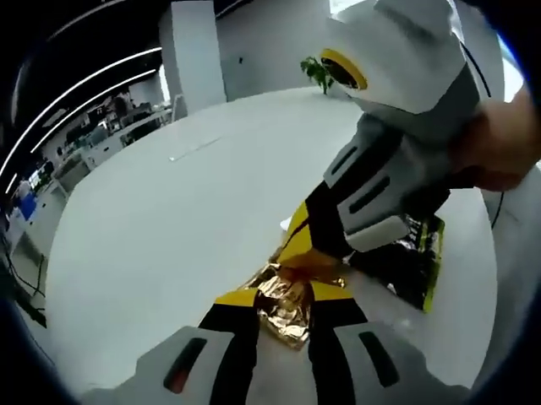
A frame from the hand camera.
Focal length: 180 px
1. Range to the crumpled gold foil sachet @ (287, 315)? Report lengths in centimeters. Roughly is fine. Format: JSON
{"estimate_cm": 11}
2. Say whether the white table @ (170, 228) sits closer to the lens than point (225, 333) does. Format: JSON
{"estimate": false}
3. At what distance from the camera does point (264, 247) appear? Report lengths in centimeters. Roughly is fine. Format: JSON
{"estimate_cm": 16}
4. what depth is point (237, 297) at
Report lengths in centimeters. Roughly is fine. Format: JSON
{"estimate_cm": 9}
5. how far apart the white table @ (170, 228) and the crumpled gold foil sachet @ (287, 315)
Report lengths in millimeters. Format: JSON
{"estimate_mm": 160}
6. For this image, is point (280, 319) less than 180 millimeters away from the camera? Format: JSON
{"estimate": true}
